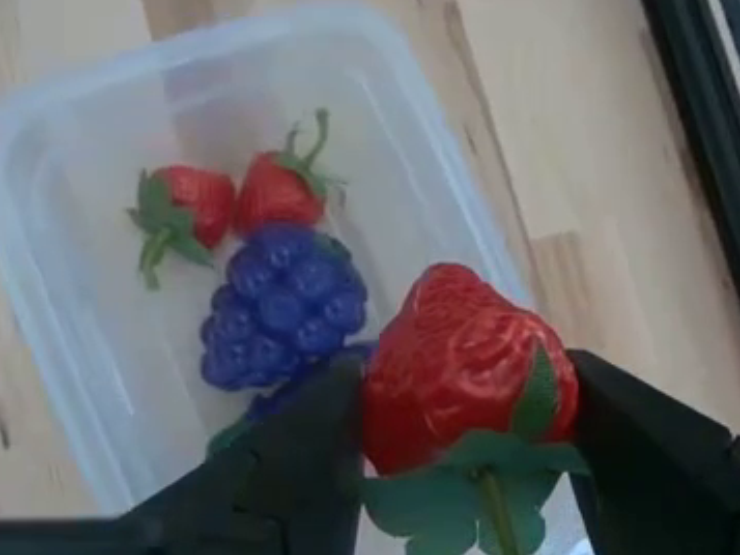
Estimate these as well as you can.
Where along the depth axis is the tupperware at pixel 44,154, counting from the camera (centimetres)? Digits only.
18.0

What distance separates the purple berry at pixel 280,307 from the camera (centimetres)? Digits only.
21.3

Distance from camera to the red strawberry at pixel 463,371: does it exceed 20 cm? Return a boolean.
False

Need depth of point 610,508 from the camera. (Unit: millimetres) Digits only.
90

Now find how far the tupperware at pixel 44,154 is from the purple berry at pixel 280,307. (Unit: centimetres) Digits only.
7.9

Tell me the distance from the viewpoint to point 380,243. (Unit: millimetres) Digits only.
275

